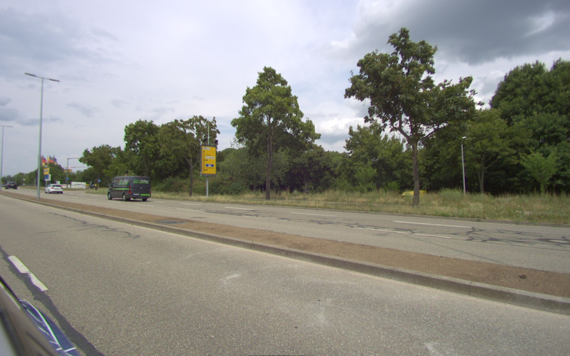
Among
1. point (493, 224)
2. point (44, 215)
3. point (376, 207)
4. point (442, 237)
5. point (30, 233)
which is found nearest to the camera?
point (442, 237)

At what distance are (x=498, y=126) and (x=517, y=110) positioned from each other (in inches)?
160

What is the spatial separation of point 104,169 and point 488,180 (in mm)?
64130

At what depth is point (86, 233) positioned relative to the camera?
9681 millimetres

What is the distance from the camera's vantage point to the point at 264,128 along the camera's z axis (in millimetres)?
28000

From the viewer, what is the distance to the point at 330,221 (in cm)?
1361

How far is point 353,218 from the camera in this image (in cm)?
1587

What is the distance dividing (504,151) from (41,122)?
43642mm

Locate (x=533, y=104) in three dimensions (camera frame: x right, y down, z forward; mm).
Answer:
(26096, -7244, 30628)

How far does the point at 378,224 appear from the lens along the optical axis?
42.0ft

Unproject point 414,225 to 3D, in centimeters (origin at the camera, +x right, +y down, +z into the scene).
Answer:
(560, 197, 1236)

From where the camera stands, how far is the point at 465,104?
48.1ft

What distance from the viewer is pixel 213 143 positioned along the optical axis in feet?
108

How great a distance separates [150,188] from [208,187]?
48.9 feet

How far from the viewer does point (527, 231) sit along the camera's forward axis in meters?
10.8

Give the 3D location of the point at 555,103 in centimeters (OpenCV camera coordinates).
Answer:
(2699, -702, 2904)

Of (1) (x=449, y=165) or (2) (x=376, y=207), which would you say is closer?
(2) (x=376, y=207)

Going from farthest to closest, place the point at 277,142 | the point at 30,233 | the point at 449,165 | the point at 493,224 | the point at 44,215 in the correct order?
the point at 449,165 → the point at 277,142 → the point at 44,215 → the point at 493,224 → the point at 30,233

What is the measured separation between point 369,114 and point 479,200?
34.6 feet

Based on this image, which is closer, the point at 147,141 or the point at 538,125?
the point at 538,125

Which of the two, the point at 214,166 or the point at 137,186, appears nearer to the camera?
the point at 137,186

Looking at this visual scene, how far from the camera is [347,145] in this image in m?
41.4

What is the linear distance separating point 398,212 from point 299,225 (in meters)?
7.65
